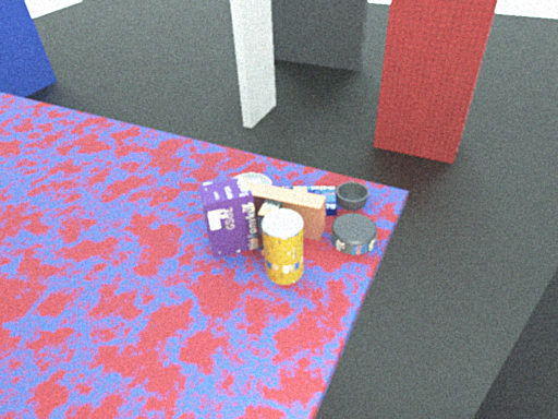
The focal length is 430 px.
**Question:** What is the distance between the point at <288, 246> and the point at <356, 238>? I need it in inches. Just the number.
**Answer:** 6.2

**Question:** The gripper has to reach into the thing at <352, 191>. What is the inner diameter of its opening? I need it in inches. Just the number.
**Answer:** 2.4

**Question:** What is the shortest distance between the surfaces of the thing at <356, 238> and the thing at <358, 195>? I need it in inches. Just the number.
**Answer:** 1.6

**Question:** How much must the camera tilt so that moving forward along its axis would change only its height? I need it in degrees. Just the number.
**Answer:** 50

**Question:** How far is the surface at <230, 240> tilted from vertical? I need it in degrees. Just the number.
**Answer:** 0

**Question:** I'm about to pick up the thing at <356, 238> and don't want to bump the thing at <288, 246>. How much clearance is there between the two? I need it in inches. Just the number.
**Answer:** 3.0

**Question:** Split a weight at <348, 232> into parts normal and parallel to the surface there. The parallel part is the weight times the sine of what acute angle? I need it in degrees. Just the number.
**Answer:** 0

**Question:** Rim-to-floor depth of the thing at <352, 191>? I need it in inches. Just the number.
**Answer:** 1.0

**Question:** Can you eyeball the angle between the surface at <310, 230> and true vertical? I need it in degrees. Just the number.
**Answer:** 0

